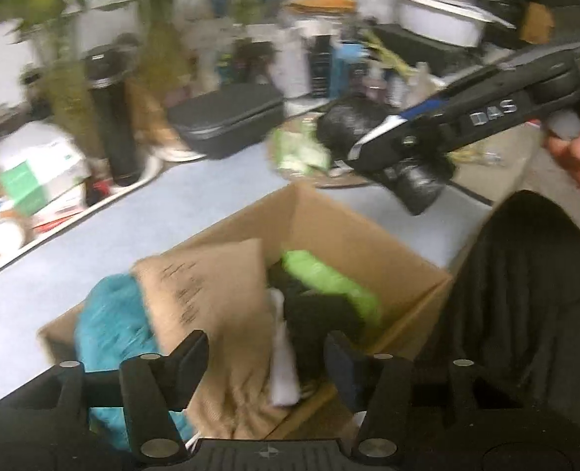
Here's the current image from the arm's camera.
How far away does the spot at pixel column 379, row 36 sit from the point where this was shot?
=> I'd estimate 74.0cm.
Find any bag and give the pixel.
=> column 350, row 123
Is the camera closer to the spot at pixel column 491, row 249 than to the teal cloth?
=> Nope.
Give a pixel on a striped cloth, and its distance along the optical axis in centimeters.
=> I don't see any striped cloth in this image.
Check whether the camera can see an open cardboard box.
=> Yep.
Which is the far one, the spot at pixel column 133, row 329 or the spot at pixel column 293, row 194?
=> The spot at pixel column 293, row 194 is farther.
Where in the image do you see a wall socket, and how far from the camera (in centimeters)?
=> This photo doesn't show any wall socket.
